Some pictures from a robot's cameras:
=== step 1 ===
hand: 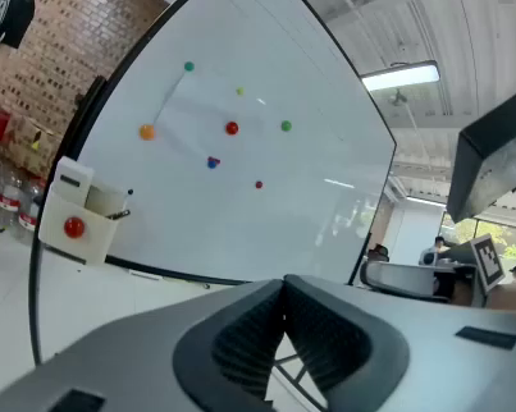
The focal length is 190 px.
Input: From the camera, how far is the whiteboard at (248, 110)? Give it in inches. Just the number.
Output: 19.3
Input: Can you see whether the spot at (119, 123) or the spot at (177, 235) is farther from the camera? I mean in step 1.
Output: spot at (177, 235)
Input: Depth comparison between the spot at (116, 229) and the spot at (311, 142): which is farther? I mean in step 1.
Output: spot at (311, 142)
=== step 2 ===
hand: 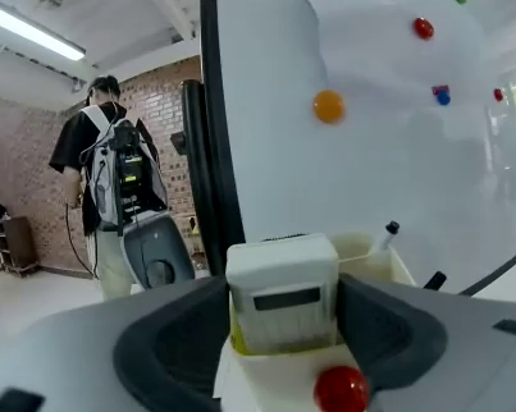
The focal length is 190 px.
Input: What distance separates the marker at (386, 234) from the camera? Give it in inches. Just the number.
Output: 5.5
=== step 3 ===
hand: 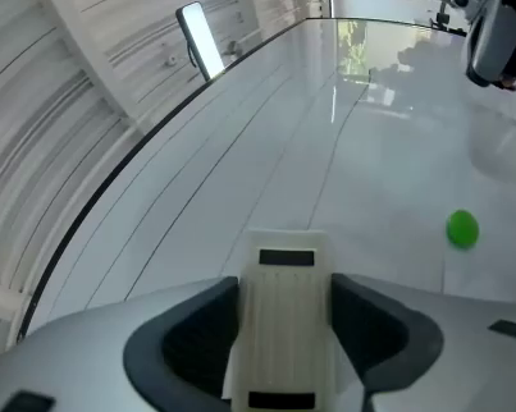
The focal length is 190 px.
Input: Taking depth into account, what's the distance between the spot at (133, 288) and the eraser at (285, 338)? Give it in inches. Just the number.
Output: 6.8
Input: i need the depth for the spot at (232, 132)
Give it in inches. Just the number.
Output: 10.5
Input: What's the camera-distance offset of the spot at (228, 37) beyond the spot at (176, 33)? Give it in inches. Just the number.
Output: 17.2
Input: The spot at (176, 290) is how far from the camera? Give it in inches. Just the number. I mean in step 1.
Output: 22.9
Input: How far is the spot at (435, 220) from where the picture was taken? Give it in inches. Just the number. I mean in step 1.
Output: 150.1
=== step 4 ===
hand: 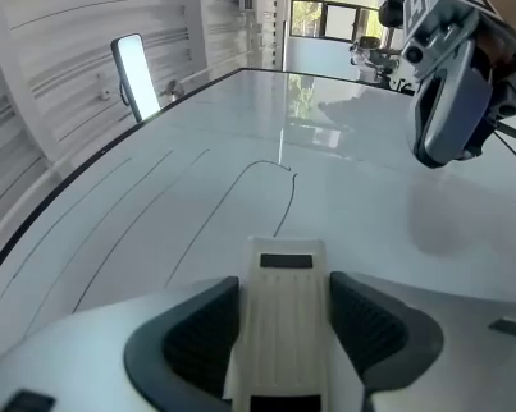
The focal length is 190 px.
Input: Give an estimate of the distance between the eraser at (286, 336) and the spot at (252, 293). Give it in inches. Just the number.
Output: 1.2
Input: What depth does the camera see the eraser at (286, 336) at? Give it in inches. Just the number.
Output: 3.8
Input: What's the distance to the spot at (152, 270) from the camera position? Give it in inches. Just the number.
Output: 6.7
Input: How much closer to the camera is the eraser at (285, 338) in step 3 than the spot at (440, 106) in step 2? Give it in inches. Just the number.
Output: 2.5
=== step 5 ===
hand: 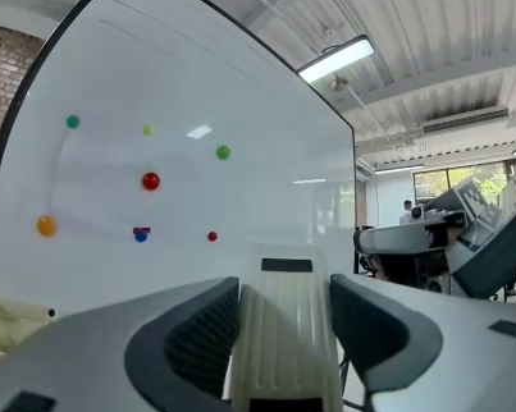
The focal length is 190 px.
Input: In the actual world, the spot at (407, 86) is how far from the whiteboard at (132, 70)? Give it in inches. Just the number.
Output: 111.5
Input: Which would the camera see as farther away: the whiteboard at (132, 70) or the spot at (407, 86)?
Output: spot at (407, 86)
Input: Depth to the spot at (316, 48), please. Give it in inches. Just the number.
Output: 60.3
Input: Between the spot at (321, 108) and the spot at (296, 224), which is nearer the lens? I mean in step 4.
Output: spot at (296, 224)
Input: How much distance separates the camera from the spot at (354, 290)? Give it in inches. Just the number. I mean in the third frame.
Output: 3.1
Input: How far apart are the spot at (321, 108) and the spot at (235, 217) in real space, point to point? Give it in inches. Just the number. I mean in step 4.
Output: 12.6
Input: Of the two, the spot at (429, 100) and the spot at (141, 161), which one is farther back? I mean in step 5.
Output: spot at (429, 100)
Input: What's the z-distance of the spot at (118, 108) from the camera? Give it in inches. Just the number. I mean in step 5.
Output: 11.7
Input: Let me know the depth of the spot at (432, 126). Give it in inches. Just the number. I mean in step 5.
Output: 89.2
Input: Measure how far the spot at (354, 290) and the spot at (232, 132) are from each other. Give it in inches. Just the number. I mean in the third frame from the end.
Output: 9.9
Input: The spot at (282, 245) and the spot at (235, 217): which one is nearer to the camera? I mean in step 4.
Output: spot at (282, 245)
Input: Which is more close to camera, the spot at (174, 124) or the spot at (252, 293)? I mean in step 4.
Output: spot at (252, 293)
